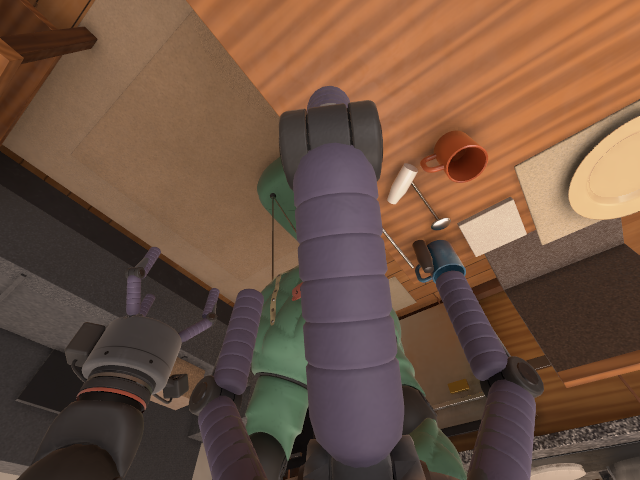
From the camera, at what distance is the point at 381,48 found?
0.508m

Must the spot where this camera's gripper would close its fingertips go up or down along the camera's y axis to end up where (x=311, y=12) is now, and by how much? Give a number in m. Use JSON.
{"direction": "up", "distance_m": 0.368}

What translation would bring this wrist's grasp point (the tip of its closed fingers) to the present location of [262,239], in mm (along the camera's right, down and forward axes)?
(-340, -4, 1567)

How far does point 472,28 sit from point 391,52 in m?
0.134

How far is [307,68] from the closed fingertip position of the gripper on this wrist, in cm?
50.0

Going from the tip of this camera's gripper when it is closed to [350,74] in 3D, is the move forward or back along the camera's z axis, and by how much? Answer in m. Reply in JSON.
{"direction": "forward", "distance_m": 0.400}

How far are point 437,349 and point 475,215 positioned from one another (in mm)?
1343

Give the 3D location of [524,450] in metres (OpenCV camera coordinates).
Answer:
(0.057, 0.059, 0.082)

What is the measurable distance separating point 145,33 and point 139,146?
460 mm

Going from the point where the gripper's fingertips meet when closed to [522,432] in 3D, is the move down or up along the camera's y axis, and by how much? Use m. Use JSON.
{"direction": "down", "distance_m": 0.055}

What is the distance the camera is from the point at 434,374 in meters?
1.720

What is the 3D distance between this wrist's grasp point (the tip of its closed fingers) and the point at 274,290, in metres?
0.727

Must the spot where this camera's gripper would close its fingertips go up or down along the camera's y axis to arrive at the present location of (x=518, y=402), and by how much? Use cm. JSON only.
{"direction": "down", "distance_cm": 5.1}

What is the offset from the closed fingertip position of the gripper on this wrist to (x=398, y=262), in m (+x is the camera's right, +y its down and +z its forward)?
(0.210, 0.062, 0.696)

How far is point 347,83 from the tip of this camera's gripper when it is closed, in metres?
0.502

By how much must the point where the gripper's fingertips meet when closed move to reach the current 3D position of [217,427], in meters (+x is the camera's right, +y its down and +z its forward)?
(-0.045, 0.061, -0.033)

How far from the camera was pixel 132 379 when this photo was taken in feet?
0.964

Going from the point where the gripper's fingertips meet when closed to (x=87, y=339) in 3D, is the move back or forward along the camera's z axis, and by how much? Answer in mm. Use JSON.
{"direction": "forward", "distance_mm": 182}

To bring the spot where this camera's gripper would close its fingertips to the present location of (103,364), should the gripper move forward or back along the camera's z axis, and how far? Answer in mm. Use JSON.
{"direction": "forward", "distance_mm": 162}

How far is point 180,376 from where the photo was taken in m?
0.404
